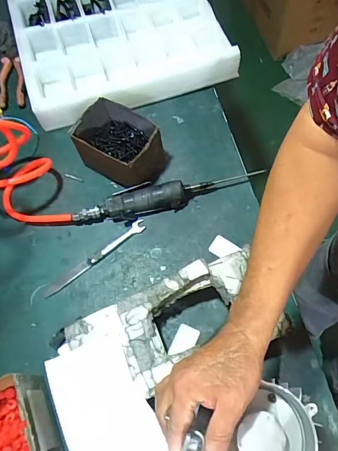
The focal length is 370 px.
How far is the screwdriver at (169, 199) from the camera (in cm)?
70.0
